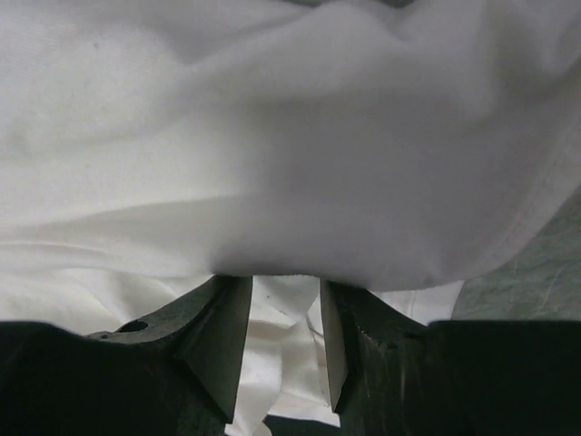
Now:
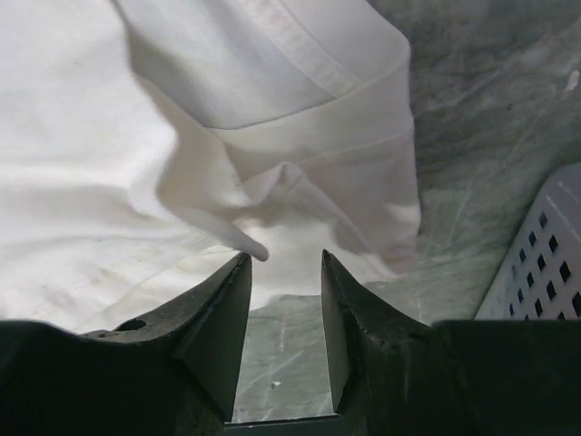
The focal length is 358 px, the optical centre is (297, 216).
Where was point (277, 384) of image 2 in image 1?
hidden
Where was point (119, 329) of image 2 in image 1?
on the gripper
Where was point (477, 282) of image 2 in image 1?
out of view
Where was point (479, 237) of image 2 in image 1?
out of view
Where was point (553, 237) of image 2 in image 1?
out of view
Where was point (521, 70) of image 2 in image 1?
out of view
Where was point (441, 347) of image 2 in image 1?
on the gripper
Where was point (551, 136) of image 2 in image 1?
out of view
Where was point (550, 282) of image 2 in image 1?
out of view
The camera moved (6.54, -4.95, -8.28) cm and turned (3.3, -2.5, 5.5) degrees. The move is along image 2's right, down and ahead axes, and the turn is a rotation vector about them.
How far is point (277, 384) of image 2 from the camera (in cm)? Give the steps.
Same point in image 1: hidden, so can't triangulate
Depth ≈ 28.2 cm
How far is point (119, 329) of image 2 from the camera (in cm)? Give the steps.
Same point in image 1: it moves with the camera, so can't triangulate
Depth ≈ 7.2 cm
